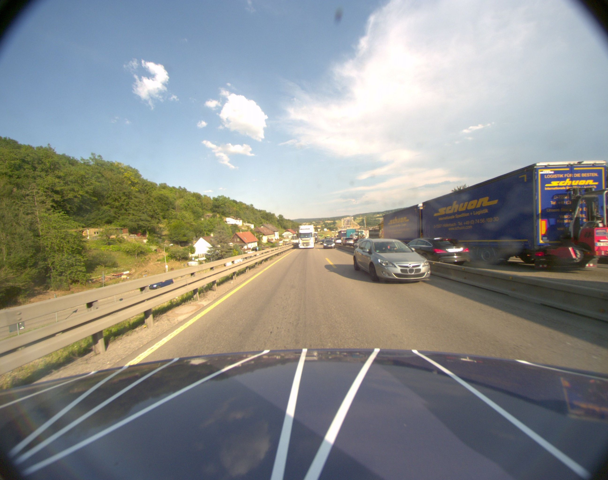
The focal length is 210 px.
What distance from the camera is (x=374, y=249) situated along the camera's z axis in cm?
1032

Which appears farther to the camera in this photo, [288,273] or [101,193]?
[101,193]

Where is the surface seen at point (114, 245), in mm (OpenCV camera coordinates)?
(-45453, 802, 50768)

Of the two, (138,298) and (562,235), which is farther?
(562,235)

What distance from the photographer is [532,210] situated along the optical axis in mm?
8066

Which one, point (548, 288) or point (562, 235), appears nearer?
point (548, 288)

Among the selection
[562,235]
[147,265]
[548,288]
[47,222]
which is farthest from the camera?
[147,265]

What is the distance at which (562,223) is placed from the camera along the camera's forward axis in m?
7.92

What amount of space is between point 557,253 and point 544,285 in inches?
75.9

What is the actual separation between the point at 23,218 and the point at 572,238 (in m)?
52.0

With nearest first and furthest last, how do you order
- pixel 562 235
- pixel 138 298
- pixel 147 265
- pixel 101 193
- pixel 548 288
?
pixel 138 298 < pixel 548 288 < pixel 562 235 < pixel 147 265 < pixel 101 193

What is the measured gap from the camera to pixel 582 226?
7.84 meters

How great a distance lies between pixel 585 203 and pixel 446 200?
582 centimetres

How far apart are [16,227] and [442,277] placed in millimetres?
47685

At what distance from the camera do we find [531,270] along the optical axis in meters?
9.12

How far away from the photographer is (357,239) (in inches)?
1613

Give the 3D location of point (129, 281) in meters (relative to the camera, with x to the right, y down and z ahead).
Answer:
(-33.22, 7.33, 40.44)

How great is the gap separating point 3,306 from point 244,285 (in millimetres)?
38702

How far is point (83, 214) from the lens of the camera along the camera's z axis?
58110 mm

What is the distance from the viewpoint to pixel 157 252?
59109 millimetres

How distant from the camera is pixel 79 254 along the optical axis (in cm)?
3486

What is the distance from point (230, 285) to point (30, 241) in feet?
126

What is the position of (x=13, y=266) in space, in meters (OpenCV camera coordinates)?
(-35.53, 2.90, 26.02)
